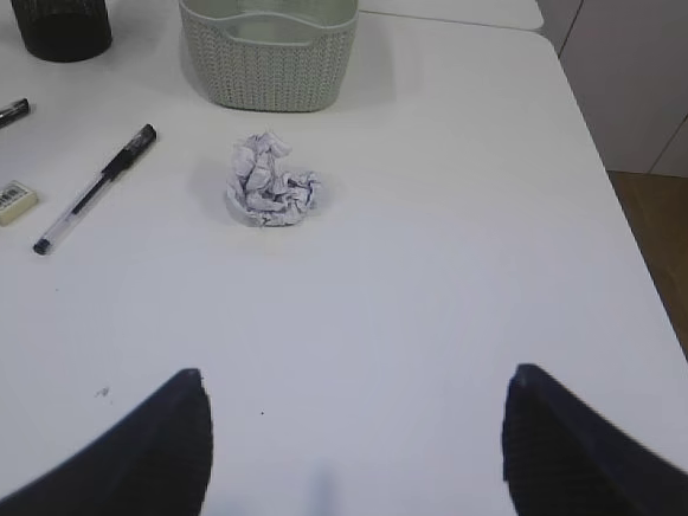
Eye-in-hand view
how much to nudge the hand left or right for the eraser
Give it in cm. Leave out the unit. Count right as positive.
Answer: -24.3
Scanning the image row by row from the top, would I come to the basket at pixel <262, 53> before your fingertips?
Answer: yes
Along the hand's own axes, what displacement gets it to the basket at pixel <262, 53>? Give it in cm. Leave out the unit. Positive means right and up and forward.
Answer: [-6.9, +3.0, +40.8]
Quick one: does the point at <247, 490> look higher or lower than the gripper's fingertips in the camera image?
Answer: lower
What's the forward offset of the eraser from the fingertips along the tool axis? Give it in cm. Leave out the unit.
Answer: 30.5
